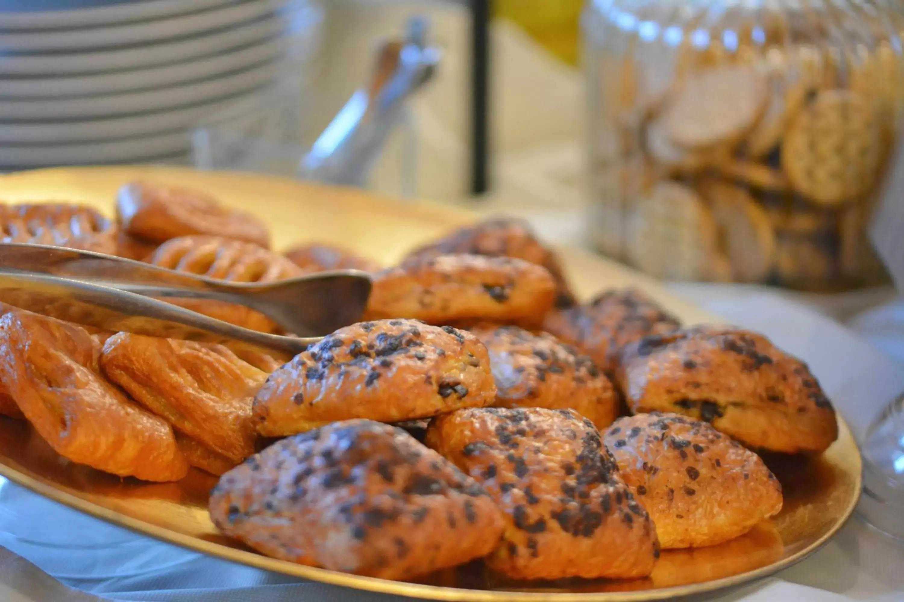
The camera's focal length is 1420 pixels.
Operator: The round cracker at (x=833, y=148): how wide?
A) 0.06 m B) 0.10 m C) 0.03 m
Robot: A) 0.06 m
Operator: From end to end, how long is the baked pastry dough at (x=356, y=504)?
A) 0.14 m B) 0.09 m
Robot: B) 0.09 m
